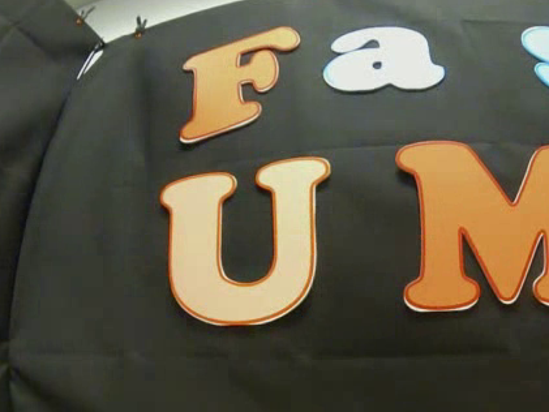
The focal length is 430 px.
Prompt: Find the depth of the spot at [288, 76]. Say it as you would aloud.
Response: Ninety centimetres

Prompt: In terms of distance from the camera, does the spot at [99, 137] exceed the spot at [150, 361]? True or false?
Response: True

Prompt: Estimate the distance from the camera to the spot at [247, 43]. Say it as you would aloud.
Response: One hundred centimetres

Prompt: Could you check if the spot at [342, 14] is closer to the camera than 40 centimetres? True or false?
Response: False

Prompt: Next, the distance between the spot at [99, 137] and the spot at [247, 43]. Say it as you would aloud.
Response: Forty-four centimetres

Prompt: Depth of the spot at [256, 360] from the viewer? Say it as you would aloud.
Response: Sixty-eight centimetres

